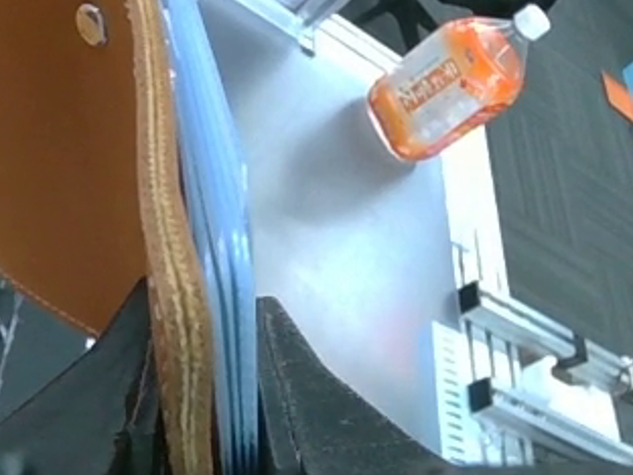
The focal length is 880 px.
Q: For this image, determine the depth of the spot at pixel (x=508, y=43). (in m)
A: roughly 0.875 m
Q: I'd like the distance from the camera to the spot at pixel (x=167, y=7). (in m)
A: roughly 0.118 m
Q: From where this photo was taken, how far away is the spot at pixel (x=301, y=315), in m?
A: roughly 0.749 m
